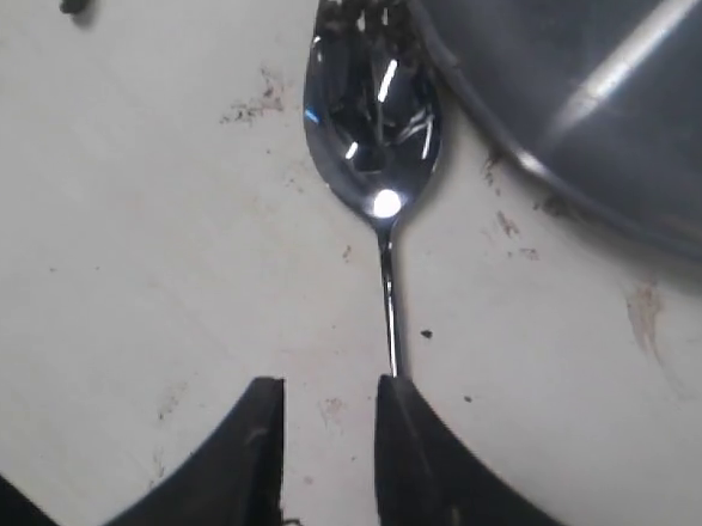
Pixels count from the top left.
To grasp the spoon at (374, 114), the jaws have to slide right.
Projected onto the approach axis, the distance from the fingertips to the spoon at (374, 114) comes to 0.07 metres.
